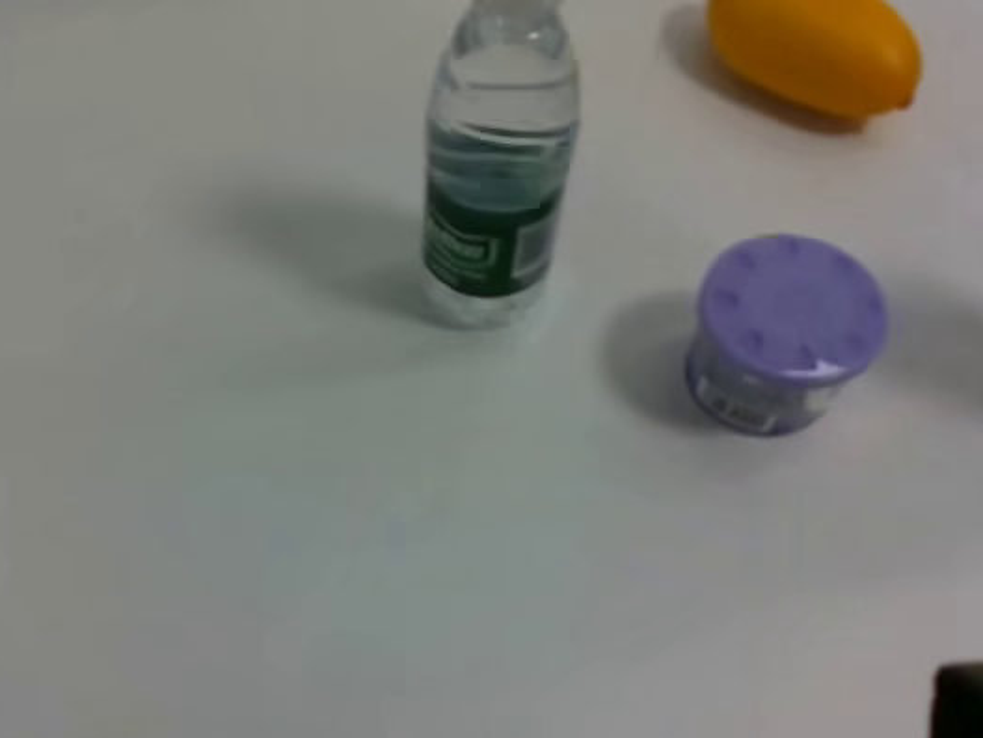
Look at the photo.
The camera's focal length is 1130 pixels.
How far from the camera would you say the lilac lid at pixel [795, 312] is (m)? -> roughly 0.47 m
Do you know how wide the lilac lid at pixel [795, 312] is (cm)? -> roughly 8 cm
